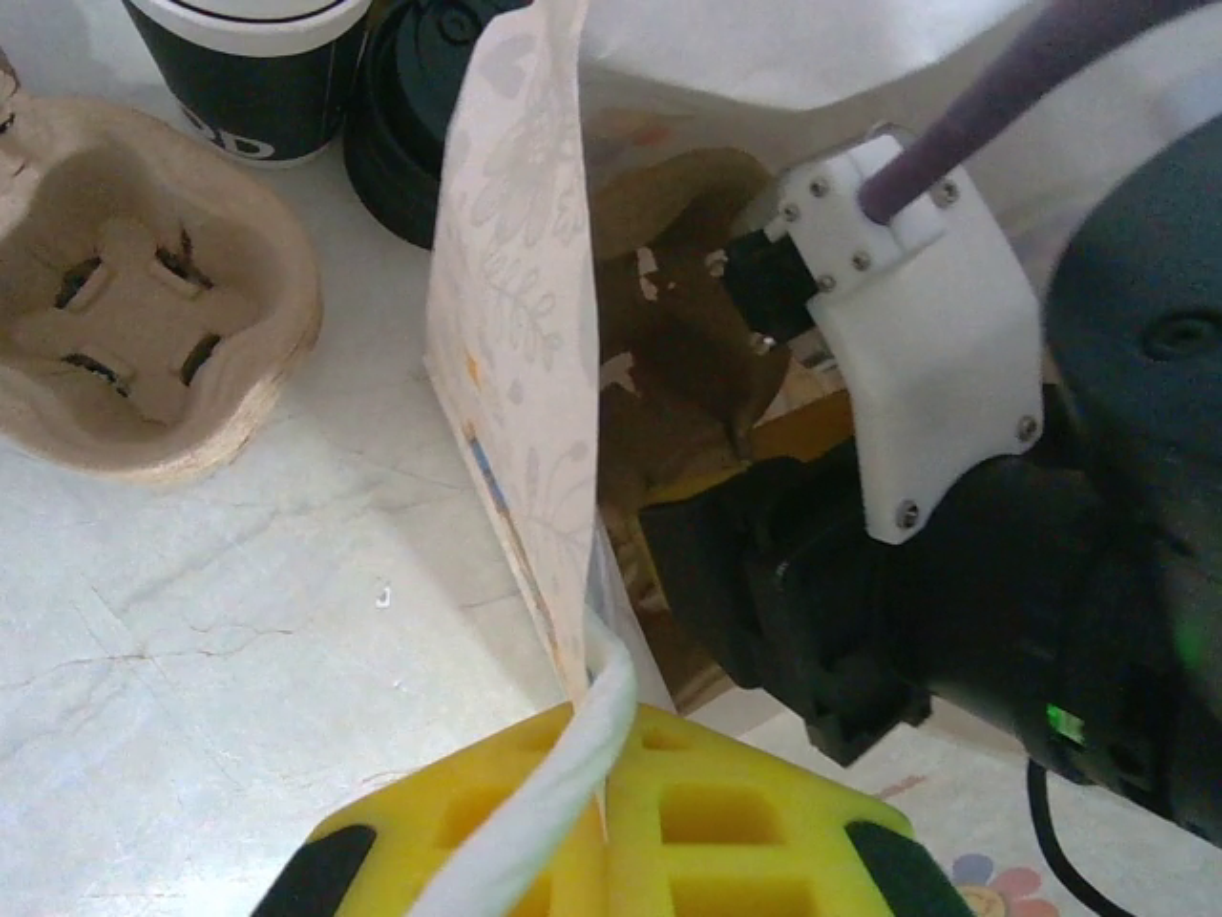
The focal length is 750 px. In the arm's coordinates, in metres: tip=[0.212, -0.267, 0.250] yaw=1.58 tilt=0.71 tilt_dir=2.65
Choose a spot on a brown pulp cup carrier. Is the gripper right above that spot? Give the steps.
Brown pulp cup carrier: pixel (163, 297)
Spot straight below the gripper: (390, 631)
Offset right in the image ≈ -0.086 m
Offset up in the image ≈ 0.121 m
Image right, in the arm's axes = (cos(yaw), sin(yaw)) = (cos(1.58), sin(1.58)) = (-0.009, 1.000)
Image up, in the arm's axes = (-sin(yaw), cos(yaw)) = (-1.000, -0.009)
Move = offset right × image right + offset up × image up = -0.086 × (-0.009, 1.000) + 0.121 × (-1.000, -0.009) = (-0.120, -0.087) m
Target = tip + move = (0.212, -0.267) + (-0.120, -0.087) = (0.092, -0.354) m
Distance to move = √((-0.120)² + (-0.087)²) = 0.148 m
Lined up (within 0.02 m)? 0.148 ≥ 0.02, so no
